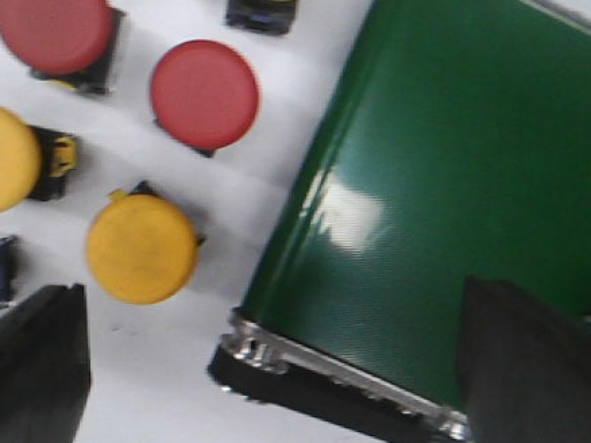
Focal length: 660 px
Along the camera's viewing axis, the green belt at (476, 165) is 247 millimeters out.
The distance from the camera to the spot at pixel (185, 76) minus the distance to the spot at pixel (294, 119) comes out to -78 millimeters.
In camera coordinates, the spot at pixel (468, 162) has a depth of 246 millimeters.
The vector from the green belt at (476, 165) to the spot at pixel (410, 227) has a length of 34 millimeters.
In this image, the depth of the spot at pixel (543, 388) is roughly 92 millimeters.
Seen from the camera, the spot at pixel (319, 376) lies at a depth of 254 millimeters.
